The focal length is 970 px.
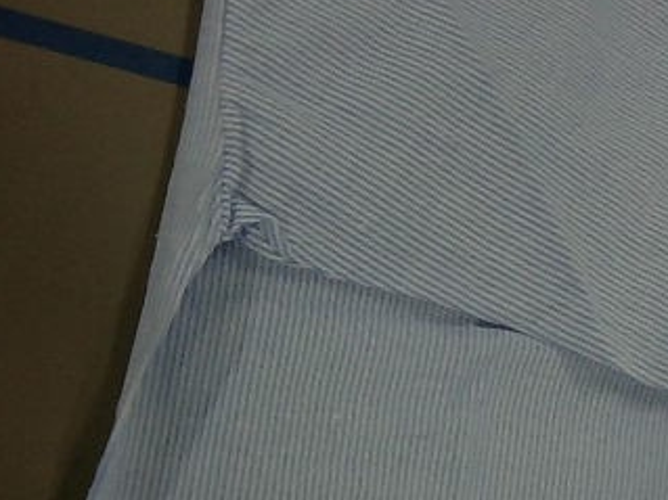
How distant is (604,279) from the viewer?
339 millimetres

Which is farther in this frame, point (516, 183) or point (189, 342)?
point (516, 183)

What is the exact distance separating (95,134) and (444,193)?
115 millimetres

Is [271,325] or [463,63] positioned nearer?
[271,325]

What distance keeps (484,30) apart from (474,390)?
0.430 ft

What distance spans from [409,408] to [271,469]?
50mm

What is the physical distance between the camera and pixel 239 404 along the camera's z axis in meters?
0.30

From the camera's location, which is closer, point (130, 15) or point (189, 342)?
point (189, 342)

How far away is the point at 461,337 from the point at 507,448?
0.133 ft

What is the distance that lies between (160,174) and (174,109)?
0.88 inches

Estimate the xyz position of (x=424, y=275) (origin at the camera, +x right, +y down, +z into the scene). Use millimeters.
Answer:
(30, 8, 327)

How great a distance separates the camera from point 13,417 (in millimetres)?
294

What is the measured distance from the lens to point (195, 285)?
31.1 centimetres

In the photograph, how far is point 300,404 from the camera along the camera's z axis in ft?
1.01

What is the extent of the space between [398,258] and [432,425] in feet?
0.19

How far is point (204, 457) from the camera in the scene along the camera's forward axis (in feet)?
0.97

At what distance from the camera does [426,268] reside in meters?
0.33

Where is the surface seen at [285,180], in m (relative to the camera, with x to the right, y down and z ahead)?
(-0.016, -0.022, 0.326)

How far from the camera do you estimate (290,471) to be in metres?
0.30

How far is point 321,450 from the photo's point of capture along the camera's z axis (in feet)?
1.00

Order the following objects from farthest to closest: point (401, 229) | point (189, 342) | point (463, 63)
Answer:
1. point (463, 63)
2. point (401, 229)
3. point (189, 342)

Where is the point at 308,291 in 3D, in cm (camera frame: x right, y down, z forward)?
(-0.8, 1.4, 31.9)

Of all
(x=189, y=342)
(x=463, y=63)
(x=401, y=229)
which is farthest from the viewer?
(x=463, y=63)
